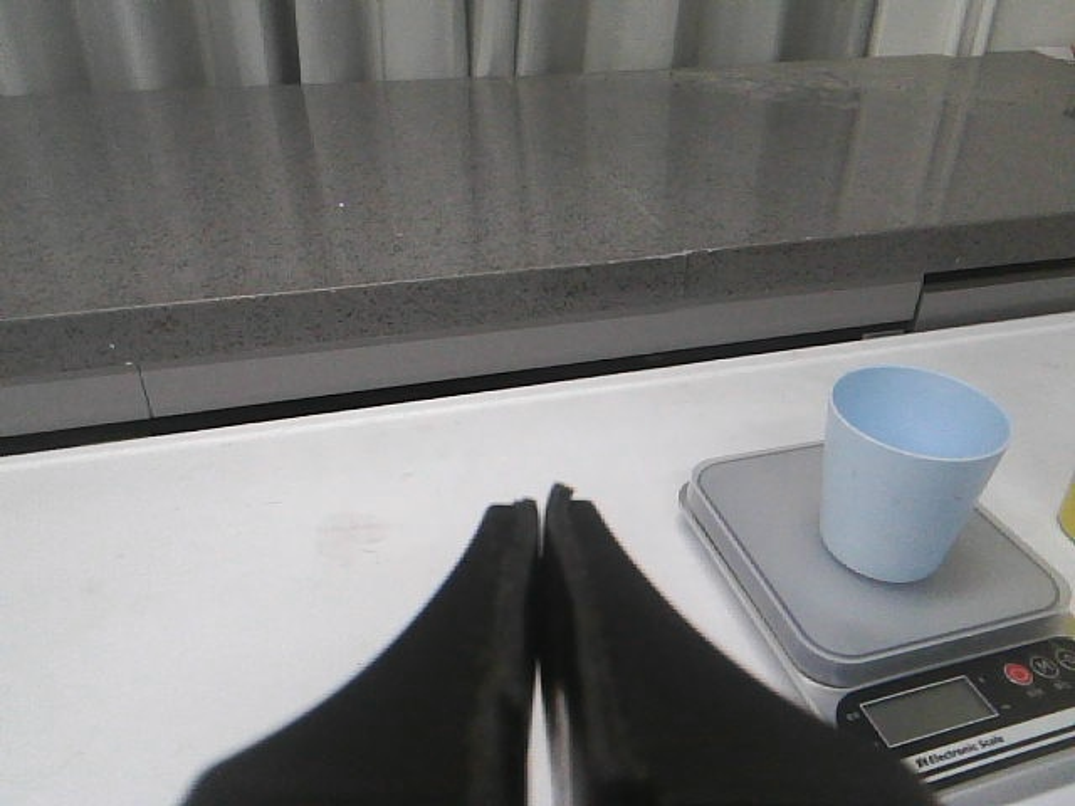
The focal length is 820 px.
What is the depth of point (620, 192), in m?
0.697
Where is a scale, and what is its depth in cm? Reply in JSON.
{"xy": [946, 667], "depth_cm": 37.0}
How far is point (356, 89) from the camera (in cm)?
103.1
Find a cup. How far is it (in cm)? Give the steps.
Location: (901, 479)
Opposite edges: (842, 562), (942, 375)
Size in the image = √((942 − 842)² + (562 − 375)²) = 212 px
Actual size ≈ 10.0 cm
Distance from the camera = focal length × actual size ÷ size in the image = 820 × 10.0 ÷ 212 = 38.7 cm
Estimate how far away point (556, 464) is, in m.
0.528
